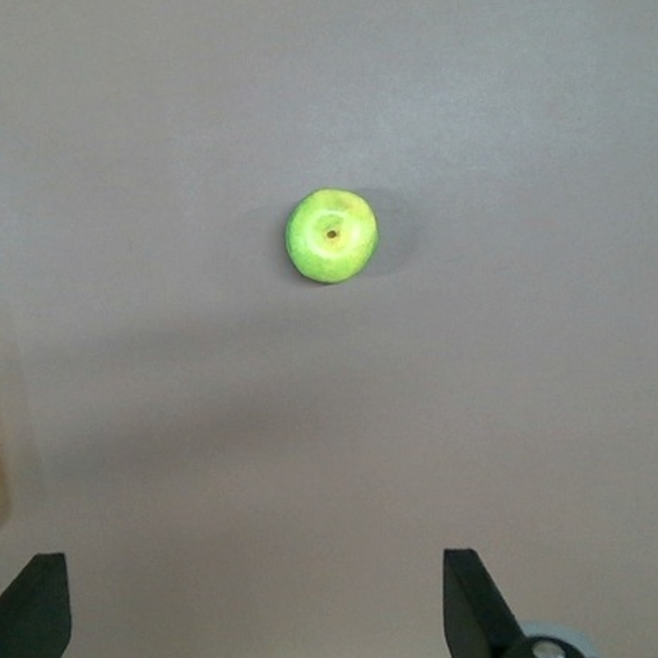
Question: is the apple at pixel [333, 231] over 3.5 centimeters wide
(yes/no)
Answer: yes

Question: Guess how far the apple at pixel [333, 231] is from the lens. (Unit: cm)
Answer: Estimated at 53.4 centimeters.

